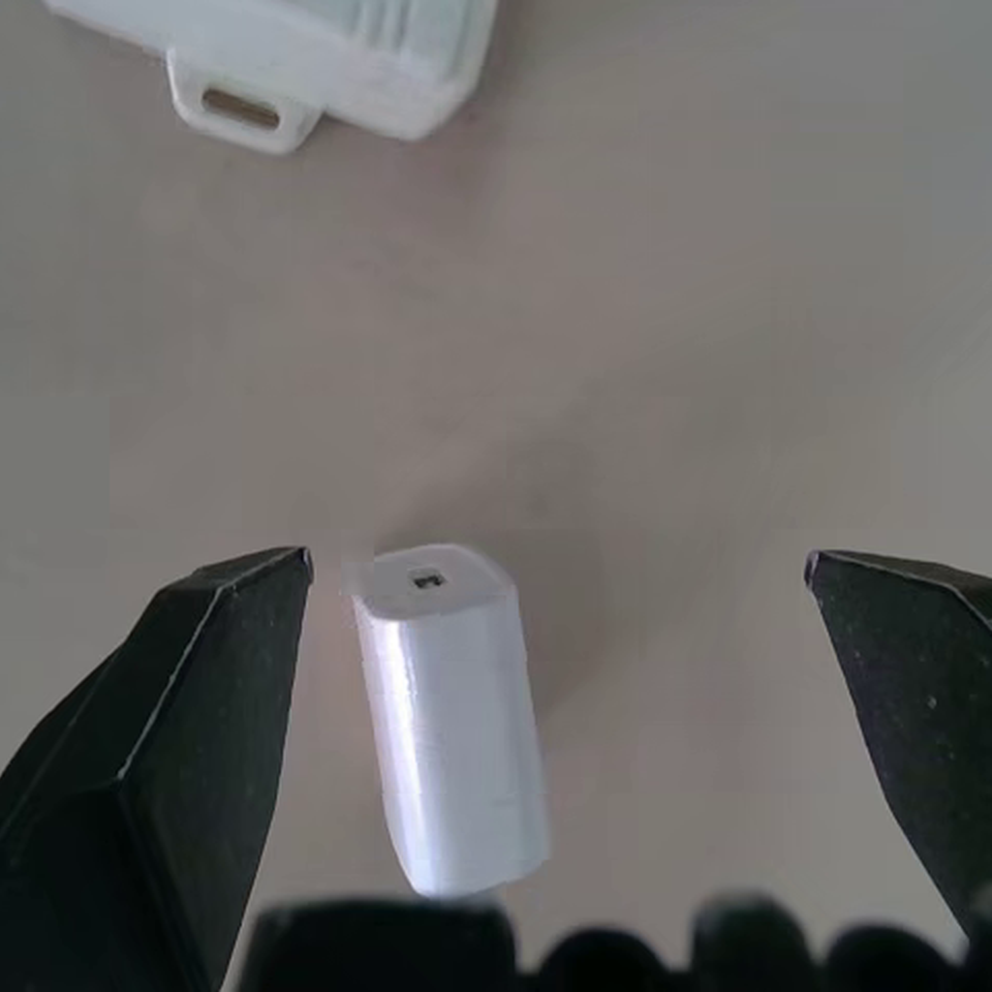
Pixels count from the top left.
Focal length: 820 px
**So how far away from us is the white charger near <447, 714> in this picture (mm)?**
121 millimeters.

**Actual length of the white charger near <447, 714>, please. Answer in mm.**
57 millimeters.

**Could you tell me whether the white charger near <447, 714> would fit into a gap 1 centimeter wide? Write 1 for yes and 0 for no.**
0

